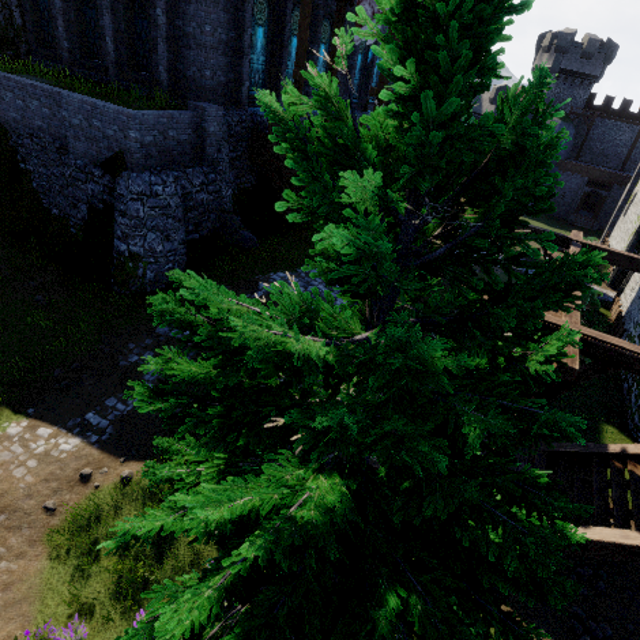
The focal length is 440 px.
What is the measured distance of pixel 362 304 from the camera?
5237mm

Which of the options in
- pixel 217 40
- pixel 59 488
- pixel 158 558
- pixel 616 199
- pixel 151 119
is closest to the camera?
pixel 158 558

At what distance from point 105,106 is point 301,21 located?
831 centimetres

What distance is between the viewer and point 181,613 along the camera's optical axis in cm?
324

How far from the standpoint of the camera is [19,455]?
11759mm

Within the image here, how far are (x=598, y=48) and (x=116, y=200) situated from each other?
54284 mm

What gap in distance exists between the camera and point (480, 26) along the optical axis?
274 centimetres

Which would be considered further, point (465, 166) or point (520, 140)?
point (465, 166)

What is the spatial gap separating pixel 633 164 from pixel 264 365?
208ft

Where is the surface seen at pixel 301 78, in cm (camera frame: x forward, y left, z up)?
(1897, 71, 1001)

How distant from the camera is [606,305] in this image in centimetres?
2902

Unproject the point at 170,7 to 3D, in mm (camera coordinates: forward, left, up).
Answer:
(18510, 5866, 12327)

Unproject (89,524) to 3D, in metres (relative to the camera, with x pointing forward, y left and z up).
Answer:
(10.29, 5.43, -4.88)

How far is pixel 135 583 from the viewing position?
9.10 meters

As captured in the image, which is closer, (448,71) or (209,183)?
(448,71)

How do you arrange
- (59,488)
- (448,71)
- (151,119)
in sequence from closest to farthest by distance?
(448,71) < (59,488) < (151,119)

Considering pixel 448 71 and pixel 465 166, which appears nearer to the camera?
pixel 448 71

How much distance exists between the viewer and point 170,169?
17.5 meters

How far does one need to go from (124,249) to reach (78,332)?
11.4 ft

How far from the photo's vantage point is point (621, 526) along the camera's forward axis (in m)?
8.79

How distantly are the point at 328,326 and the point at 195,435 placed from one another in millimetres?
9588

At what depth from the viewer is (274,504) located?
339 centimetres

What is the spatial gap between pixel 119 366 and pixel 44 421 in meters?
2.52
